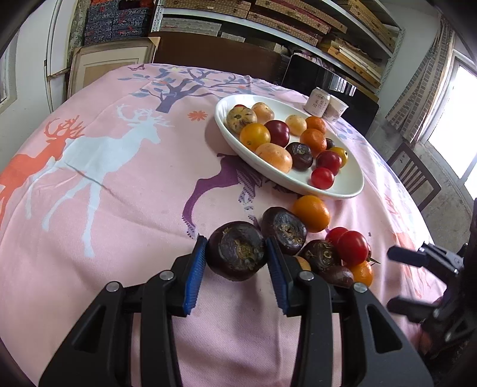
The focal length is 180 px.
<question>From which side should air be blown at the cherry tomato @ (322, 176) to move it away from the photo's middle, right or left?</question>
<answer>left</answer>
<question>Switching sharp focus from the red tomato @ (351, 246) to the cherry tomato @ (322, 176), should the focus distance move farther or nearer?</question>
<answer>farther</answer>
<question>When the cherry tomato @ (322, 176) and the dark fruit @ (235, 246) are slid together sideways, which edge of the cherry tomato @ (322, 176) makes contact, right or left?</question>
<answer>left</answer>
<question>From the camera's view, the dark fruit @ (235, 246) is not on which side of the red tomato @ (351, 246): right or left?</question>
<answer>right</answer>
<question>Which side edge, right or left, could the red tomato @ (351, 246) reach only after the longer sideways trip?</question>
<answer>left</answer>
